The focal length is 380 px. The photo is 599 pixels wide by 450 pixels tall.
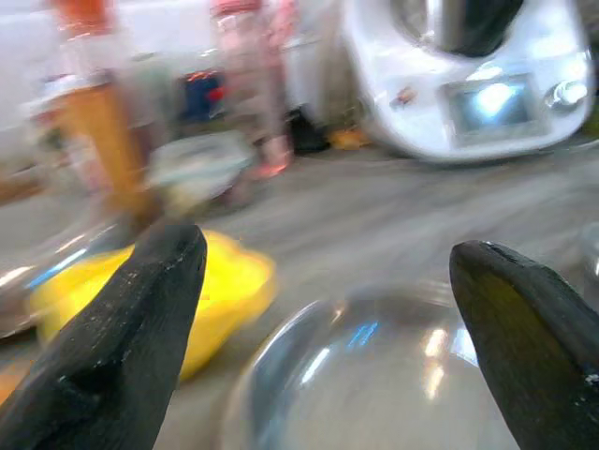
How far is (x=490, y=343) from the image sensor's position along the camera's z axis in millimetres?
83

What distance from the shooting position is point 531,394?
0.230ft

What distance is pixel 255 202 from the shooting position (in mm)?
467

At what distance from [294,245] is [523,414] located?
0.967 feet

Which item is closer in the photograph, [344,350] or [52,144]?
[344,350]

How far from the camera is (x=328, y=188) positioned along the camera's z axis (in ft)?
1.56

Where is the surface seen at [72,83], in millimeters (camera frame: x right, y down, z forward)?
(-218, -132, 360)

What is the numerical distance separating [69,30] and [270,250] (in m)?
0.37

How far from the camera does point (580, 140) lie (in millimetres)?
508

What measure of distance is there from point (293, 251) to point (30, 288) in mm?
203

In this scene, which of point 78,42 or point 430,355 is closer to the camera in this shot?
point 430,355

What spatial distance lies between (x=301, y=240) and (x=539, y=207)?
235mm

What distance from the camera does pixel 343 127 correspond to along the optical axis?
66.2 cm

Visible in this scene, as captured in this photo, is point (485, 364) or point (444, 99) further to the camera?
point (444, 99)

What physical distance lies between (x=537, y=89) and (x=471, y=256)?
501 millimetres

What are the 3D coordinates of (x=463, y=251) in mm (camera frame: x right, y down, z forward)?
(41, 7, 97)

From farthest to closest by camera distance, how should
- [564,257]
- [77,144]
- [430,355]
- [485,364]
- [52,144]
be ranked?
1. [52,144]
2. [77,144]
3. [564,257]
4. [430,355]
5. [485,364]

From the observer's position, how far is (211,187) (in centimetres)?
41.2

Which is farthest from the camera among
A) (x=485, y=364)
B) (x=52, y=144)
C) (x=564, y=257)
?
(x=52, y=144)

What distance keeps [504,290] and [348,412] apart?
0.15m

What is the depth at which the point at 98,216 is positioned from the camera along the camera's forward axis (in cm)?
34.1

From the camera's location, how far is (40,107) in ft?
1.61

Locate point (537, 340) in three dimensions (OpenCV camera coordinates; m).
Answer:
(0.042, 0.021, 0.068)
